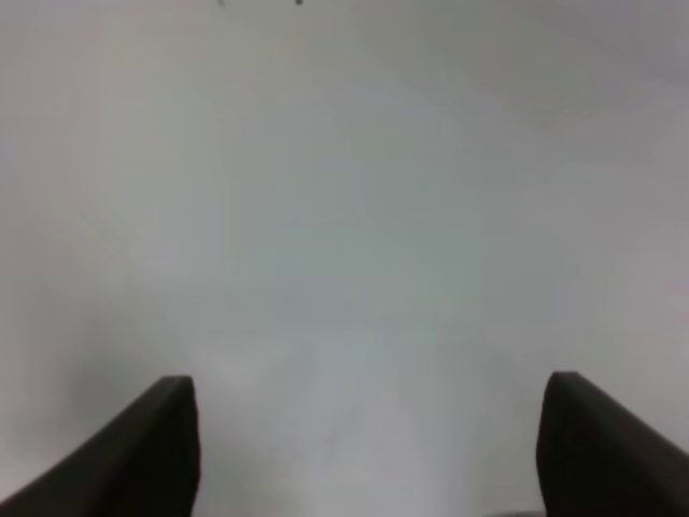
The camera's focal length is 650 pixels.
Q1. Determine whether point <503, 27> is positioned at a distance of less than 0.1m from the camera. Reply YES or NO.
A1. NO

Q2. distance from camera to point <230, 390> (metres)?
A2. Approximately 0.318m.

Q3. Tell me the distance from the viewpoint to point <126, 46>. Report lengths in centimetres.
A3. I'd estimate 22.1cm.

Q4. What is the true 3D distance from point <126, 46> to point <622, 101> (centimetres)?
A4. It comes to 18.3cm.

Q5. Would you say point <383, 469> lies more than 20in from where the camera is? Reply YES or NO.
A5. NO

